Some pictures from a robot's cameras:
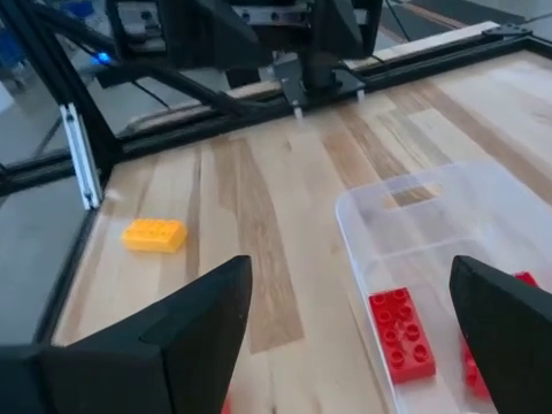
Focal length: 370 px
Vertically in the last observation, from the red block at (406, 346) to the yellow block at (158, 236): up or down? up
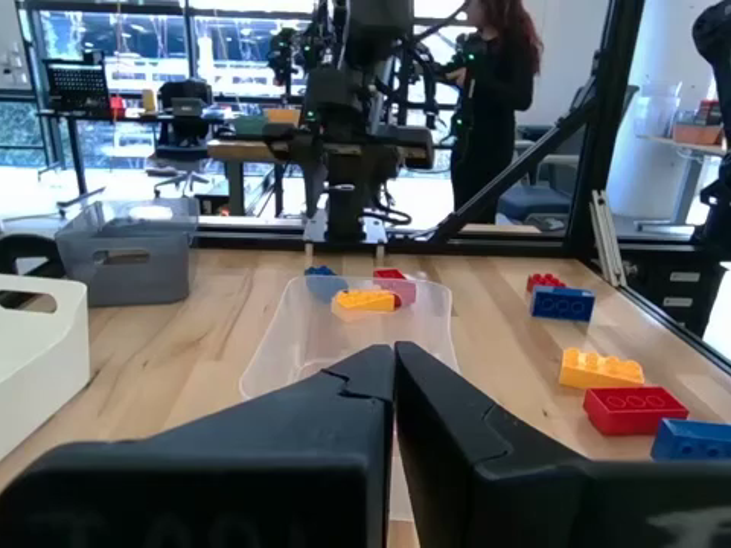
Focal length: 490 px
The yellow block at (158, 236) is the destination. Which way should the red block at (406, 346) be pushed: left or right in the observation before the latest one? left
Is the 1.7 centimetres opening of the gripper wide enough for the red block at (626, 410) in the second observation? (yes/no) no
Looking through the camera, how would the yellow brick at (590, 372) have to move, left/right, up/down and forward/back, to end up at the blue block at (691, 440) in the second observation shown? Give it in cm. right by 2.2 centimetres, then down by 2.9 centimetres, then back by 9.7 centimetres
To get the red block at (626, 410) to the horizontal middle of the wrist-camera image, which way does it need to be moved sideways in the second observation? left
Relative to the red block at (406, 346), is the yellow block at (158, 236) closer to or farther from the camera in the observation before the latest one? farther
